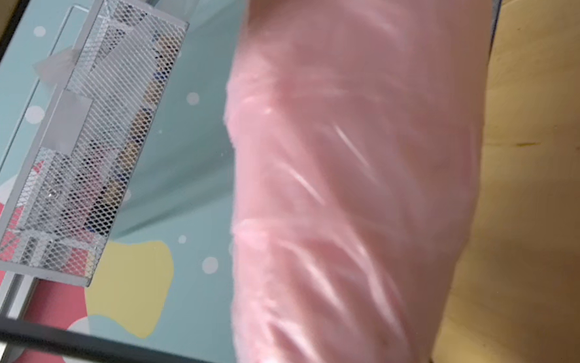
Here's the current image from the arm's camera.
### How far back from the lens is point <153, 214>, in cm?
58.2 cm.

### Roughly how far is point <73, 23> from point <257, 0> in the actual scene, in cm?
55.7 cm.

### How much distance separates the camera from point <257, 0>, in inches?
3.5 in.

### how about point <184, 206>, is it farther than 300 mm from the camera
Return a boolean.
True

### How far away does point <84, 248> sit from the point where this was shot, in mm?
435 mm.

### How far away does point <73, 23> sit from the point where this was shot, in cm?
55.6 cm.

